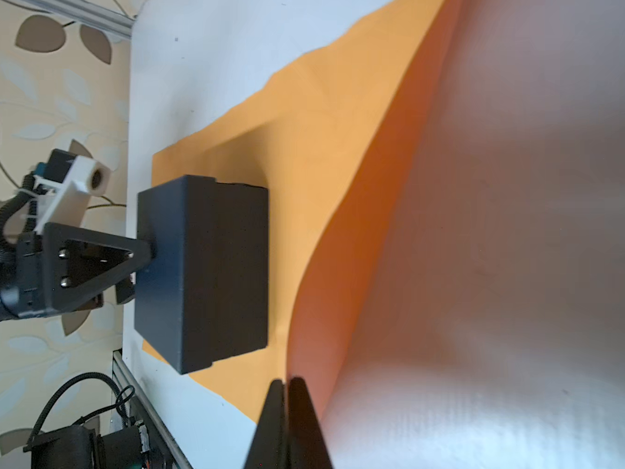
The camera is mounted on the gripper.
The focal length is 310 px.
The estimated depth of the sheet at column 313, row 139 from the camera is twenty-two centimetres.
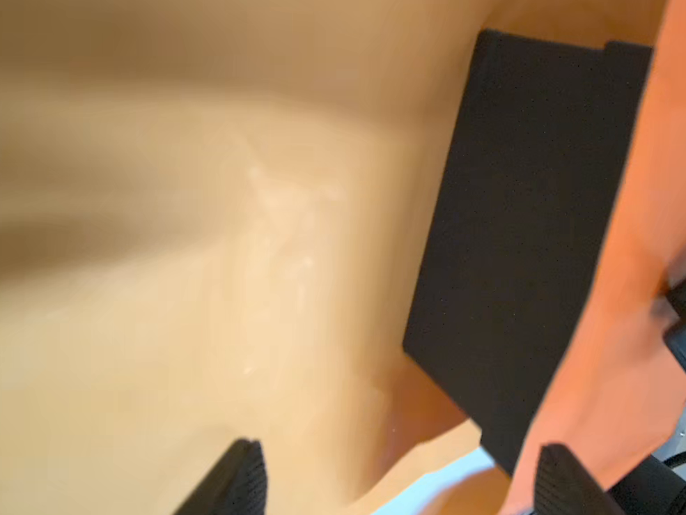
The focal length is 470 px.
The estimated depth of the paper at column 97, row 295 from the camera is thirteen centimetres.
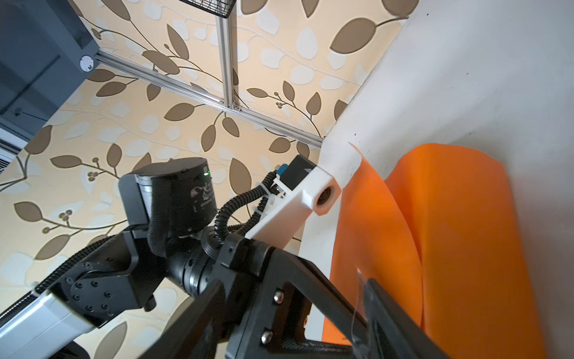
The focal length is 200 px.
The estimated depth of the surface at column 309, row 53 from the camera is fifty-seven centimetres.
